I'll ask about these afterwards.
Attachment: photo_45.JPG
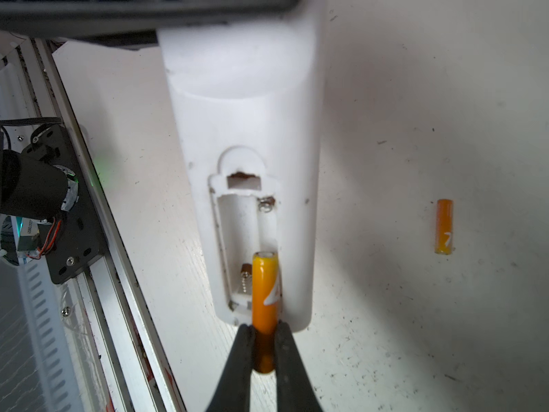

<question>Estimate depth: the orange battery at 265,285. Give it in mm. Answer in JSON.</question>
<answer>{"result_mm": 84}</answer>
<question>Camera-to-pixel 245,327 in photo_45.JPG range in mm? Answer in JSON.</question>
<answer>{"result_mm": 89}</answer>
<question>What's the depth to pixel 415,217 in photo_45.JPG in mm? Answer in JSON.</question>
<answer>{"result_mm": 212}</answer>
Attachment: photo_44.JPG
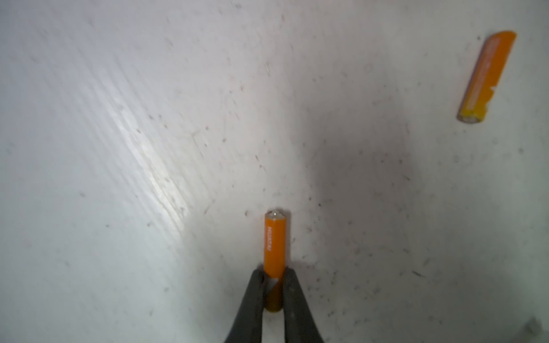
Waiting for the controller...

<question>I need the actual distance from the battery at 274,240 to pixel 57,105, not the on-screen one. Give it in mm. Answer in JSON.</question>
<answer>{"result_mm": 100}</answer>
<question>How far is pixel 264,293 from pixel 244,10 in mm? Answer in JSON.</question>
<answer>{"result_mm": 117}</answer>
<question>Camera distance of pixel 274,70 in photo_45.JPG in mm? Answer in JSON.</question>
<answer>{"result_mm": 61}</answer>
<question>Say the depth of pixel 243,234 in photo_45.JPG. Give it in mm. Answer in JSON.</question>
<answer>{"result_mm": 98}</answer>
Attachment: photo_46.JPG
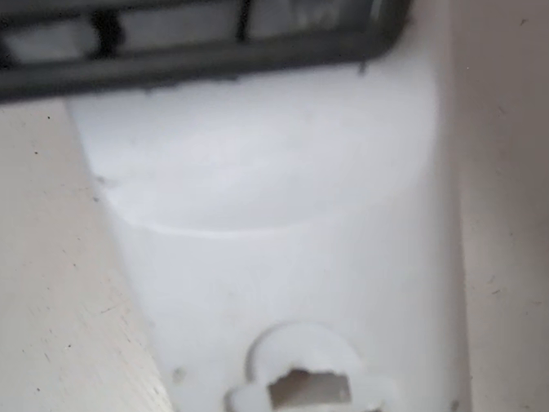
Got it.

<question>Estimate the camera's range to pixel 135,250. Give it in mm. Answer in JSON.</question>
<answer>{"result_mm": 75}</answer>
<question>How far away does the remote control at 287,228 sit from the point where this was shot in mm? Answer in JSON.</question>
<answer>{"result_mm": 71}</answer>
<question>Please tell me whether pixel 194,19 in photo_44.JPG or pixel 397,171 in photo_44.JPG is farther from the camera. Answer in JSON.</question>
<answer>{"result": "pixel 397,171 in photo_44.JPG"}</answer>
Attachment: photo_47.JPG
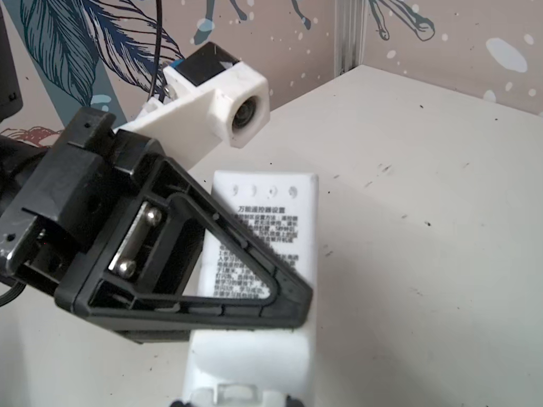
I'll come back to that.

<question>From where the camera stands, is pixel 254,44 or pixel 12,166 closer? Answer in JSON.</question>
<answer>{"result": "pixel 12,166"}</answer>
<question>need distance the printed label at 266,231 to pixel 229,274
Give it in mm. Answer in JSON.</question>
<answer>{"result_mm": 22}</answer>
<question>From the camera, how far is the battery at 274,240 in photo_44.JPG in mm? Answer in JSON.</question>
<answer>{"result_mm": 89}</answer>
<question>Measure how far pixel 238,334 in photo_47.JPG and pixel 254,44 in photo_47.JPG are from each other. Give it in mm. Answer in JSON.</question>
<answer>{"result_mm": 575}</answer>
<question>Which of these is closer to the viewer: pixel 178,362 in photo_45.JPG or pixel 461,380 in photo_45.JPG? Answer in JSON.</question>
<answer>{"result": "pixel 461,380 in photo_45.JPG"}</answer>
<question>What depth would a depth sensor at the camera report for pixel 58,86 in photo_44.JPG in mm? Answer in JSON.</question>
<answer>{"result_mm": 73}</answer>
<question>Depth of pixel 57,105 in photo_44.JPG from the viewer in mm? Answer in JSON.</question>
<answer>{"result_mm": 73}</answer>
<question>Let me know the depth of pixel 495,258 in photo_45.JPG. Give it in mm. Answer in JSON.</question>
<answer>{"result_mm": 195}</answer>
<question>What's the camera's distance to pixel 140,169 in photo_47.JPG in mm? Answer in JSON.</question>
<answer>{"result_mm": 132}</answer>
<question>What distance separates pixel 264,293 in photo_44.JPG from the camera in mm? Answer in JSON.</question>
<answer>{"result_mm": 88}</answer>
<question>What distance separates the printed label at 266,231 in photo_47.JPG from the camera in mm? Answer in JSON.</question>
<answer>{"result_mm": 147}</answer>
